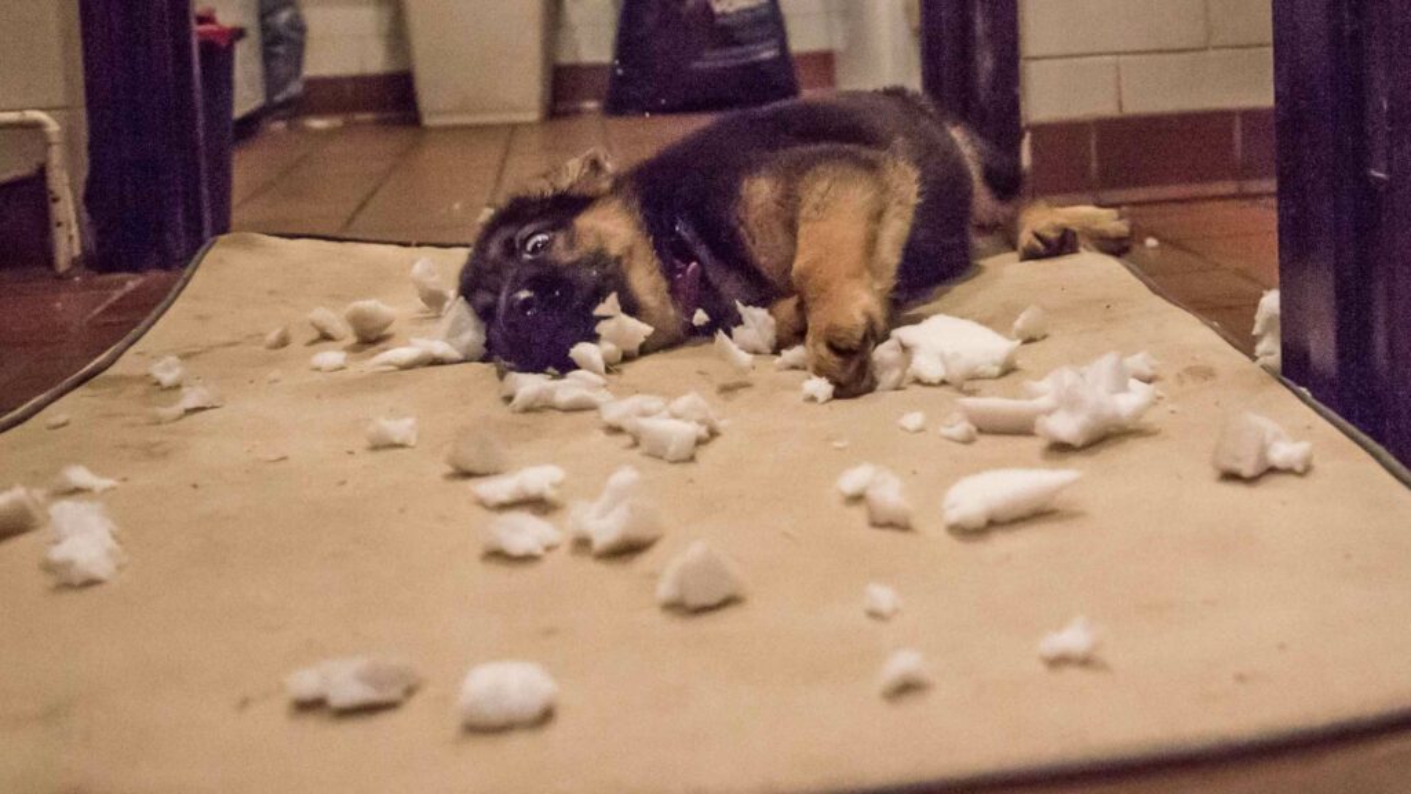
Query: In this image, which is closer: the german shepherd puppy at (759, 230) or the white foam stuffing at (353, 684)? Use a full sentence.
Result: The nearer to the camera, of the german shepherd puppy at (759, 230) and the white foam stuffing at (353, 684), is the white foam stuffing.
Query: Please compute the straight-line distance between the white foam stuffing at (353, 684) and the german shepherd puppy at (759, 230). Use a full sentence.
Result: The distance from the white foam stuffing at (353, 684) to the german shepherd puppy at (759, 230) is 0.67 meters.
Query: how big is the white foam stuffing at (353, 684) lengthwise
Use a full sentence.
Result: At its longest, the white foam stuffing at (353, 684) measures roughly 0.07 meters.
